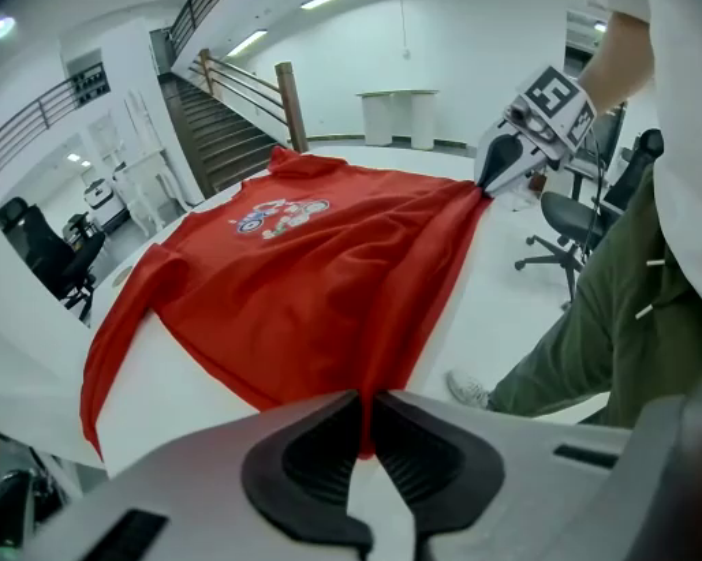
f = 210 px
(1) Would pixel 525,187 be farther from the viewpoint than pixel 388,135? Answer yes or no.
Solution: No.
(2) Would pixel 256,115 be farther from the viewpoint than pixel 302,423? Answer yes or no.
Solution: Yes.
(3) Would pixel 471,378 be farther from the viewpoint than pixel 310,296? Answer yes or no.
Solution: Yes.
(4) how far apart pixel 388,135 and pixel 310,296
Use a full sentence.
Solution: In the real scene, pixel 388,135 and pixel 310,296 are separated by 343 cm, point to point.
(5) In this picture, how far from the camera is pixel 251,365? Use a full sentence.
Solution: The picture puts pixel 251,365 at a depth of 13 cm.
